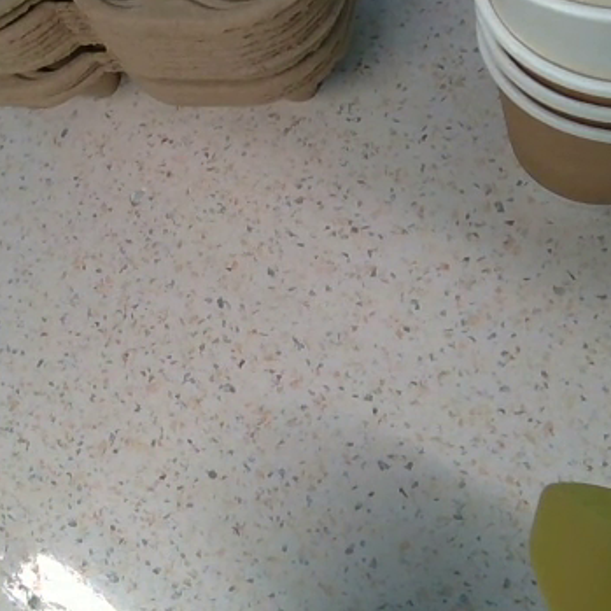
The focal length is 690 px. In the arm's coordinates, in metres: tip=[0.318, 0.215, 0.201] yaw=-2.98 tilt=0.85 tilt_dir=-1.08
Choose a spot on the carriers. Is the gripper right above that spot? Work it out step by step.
Carriers: pixel (112, 2)
Going straight down, the gripper lands at: (386, 507)
Offset right in the image: about -0.070 m
Offset up in the image: about 0.179 m
Image right, in the arm's axes = (cos(yaw), sin(yaw)) = (cos(-2.98), sin(-2.98)) = (-0.987, -0.161)
Image up, in the arm's axes = (-sin(yaw), cos(yaw)) = (0.161, -0.987)
Move = offset right * image right + offset up * image up = -0.070 * (-0.987, -0.161) + 0.179 * (0.161, -0.987) = (0.098, -0.165) m
Goal = tip + move = (0.318, 0.215) + (0.098, -0.165) = (0.416, 0.050) m
Length of the move = sqrt(0.098^2 + (-0.165)^2) = 0.192 m
Lined up (within 0.02 m)? 0.192 >= 0.02, so no
